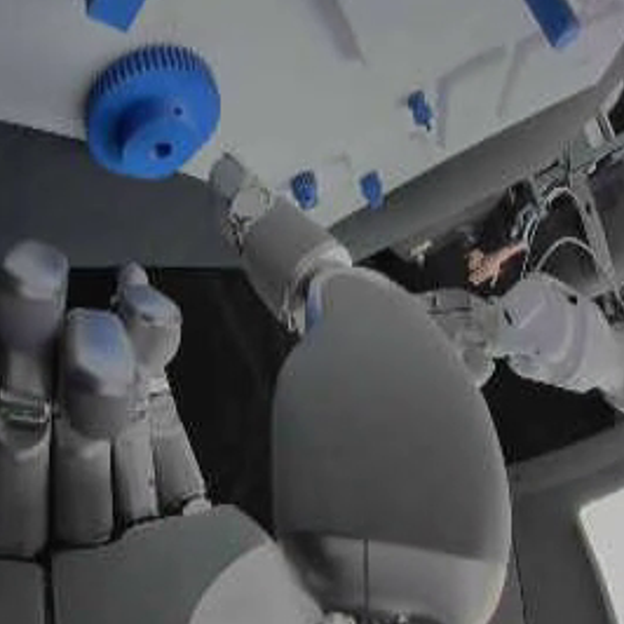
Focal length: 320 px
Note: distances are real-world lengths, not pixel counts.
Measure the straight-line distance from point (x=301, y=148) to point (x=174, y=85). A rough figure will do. ~12 centimetres
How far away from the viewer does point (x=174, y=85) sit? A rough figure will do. ~10 centimetres
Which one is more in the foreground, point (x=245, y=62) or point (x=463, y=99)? point (x=245, y=62)
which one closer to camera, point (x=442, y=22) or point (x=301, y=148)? point (x=442, y=22)
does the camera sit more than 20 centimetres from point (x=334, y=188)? yep
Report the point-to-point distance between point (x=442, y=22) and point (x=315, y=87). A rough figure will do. ~8 centimetres
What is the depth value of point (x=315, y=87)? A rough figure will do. ~16 centimetres
